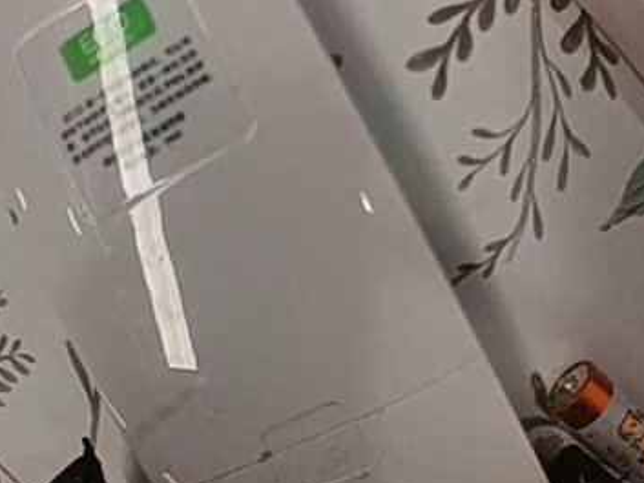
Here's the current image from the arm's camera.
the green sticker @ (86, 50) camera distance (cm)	8.3
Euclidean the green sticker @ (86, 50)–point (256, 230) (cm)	3.6
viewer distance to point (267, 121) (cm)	8.2
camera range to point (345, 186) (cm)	8.2
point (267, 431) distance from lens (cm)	8.6
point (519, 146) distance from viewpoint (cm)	9.6
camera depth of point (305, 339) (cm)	8.4
